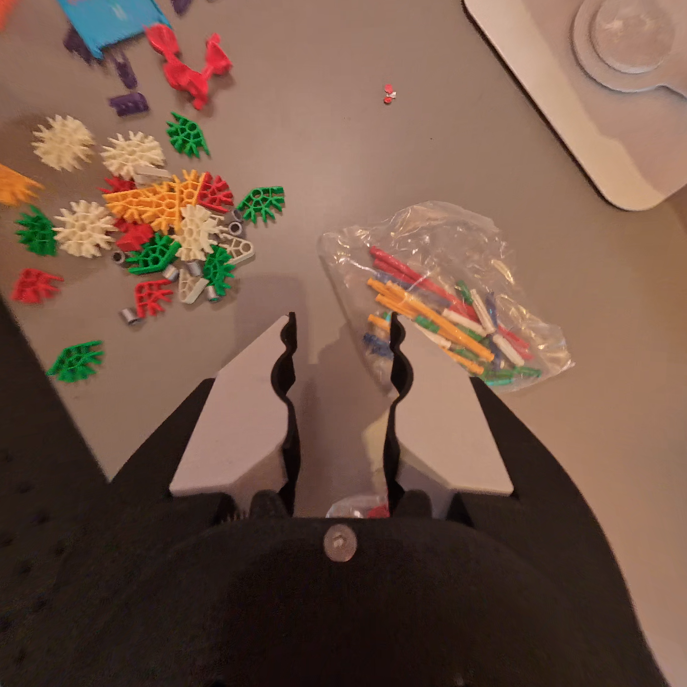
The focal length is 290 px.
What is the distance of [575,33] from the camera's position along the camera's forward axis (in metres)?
0.214

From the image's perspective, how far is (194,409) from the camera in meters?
0.079

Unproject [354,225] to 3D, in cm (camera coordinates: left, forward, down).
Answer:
(-0.8, 21.1, -8.6)

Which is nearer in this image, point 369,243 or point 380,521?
point 380,521

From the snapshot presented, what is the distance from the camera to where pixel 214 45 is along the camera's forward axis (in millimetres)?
197

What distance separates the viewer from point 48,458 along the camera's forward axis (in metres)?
0.179

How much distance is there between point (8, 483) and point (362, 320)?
240 millimetres

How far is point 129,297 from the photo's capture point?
0.204 metres

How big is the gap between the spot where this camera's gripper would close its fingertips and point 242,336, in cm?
8.9

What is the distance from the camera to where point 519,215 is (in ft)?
0.703

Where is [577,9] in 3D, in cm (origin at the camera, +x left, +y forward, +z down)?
(-17.8, 21.9, -25.4)

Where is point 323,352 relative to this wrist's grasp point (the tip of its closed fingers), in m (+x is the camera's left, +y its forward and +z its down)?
(0.015, 0.053, 0.022)

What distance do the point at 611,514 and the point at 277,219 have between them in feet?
1.039

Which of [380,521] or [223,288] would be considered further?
[223,288]

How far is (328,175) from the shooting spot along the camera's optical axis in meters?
0.213

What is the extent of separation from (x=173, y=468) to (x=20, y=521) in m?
0.204

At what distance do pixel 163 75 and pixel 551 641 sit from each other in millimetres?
337

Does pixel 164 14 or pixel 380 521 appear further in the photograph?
pixel 164 14

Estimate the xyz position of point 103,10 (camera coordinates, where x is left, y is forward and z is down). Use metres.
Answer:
(0.174, 0.209, -0.241)

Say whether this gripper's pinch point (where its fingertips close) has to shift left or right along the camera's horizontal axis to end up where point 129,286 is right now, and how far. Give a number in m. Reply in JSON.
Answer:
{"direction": "left", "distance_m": 0.152}

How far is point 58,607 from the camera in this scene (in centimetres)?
4.5

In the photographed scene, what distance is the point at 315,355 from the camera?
0.673ft

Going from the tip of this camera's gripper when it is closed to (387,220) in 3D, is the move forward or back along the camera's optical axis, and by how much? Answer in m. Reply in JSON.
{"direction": "forward", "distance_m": 0.059}

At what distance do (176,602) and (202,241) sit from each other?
196 millimetres

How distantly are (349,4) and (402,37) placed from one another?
0.048 m
